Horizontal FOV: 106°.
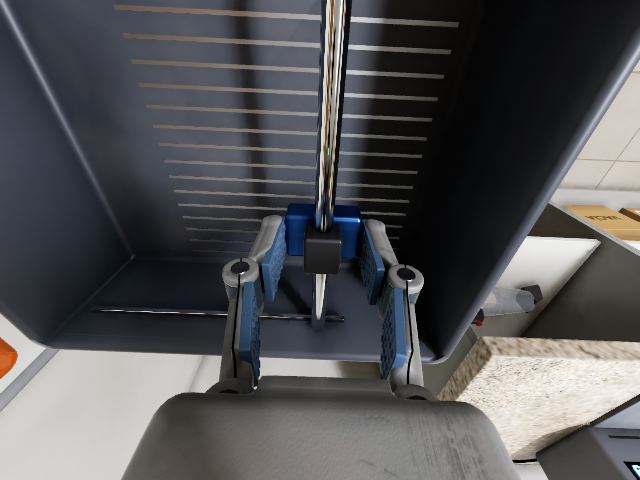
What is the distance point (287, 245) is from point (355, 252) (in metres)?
0.041

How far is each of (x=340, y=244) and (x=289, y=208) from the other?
0.039 metres

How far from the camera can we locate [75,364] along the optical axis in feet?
1.506

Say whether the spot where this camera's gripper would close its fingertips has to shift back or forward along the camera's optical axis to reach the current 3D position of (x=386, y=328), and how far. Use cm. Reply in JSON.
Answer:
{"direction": "back", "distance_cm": 4.4}

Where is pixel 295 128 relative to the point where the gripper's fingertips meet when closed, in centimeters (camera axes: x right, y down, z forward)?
(-1.8, -8.1, 3.0)

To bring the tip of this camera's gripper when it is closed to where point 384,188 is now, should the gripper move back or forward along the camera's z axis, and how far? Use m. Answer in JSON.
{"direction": "forward", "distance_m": 0.054}

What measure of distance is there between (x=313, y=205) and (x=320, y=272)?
4.0 centimetres

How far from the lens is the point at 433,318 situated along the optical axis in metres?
0.172

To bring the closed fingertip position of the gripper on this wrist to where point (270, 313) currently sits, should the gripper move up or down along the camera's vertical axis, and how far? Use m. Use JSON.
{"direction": "down", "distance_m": 0.051}

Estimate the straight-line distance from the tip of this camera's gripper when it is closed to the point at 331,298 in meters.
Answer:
0.080

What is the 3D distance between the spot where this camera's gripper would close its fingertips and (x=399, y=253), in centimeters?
11.7

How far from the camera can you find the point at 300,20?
0.442 feet

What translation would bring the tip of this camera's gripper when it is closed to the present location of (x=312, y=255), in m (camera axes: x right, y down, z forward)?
(-0.005, 0.004, -0.011)

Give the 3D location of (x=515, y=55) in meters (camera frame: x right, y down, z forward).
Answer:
(0.087, -0.083, 0.108)

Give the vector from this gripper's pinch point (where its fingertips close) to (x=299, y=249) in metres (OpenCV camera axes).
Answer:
(-0.014, 0.001, 0.010)

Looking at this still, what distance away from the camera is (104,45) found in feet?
0.467

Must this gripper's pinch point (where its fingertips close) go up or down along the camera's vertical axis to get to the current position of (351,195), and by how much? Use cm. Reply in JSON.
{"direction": "up", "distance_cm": 4.0}

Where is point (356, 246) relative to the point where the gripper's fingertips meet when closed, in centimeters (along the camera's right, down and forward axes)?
(2.0, -0.1, 0.8)

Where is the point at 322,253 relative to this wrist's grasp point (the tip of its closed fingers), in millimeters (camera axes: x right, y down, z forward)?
(0, 2, -12)

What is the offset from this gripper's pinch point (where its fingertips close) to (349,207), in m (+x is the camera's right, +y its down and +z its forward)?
(0.016, -0.024, 0.007)
